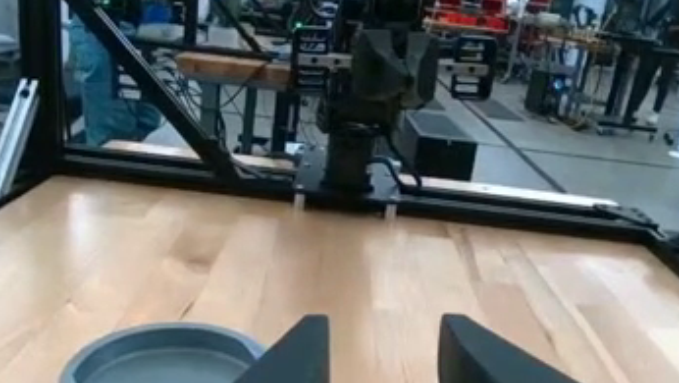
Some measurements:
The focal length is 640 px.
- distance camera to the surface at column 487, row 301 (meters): 0.562
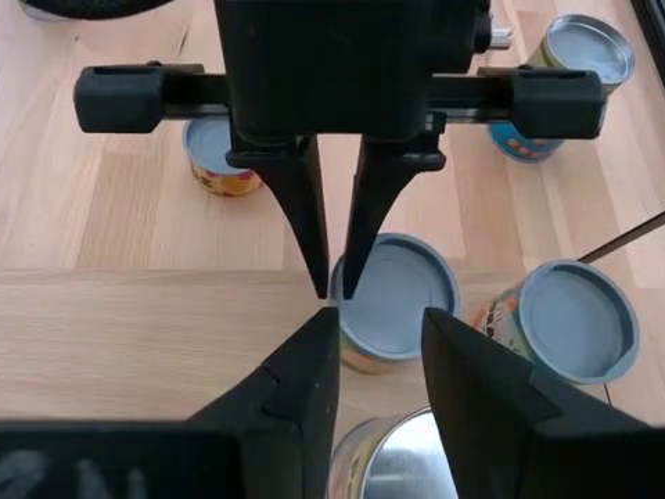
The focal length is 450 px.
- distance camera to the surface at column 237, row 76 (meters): 0.105
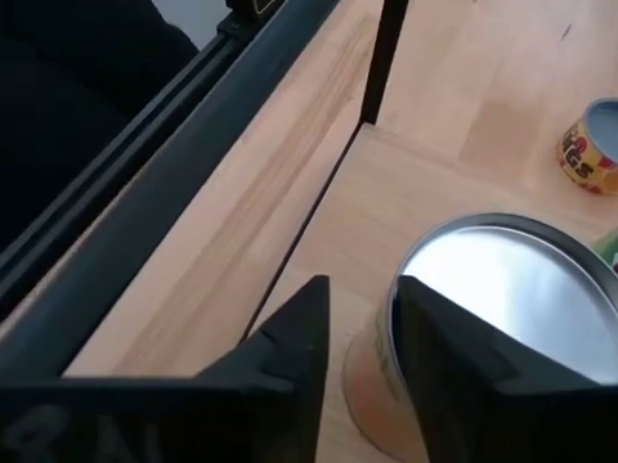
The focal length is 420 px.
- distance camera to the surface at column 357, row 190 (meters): 0.227
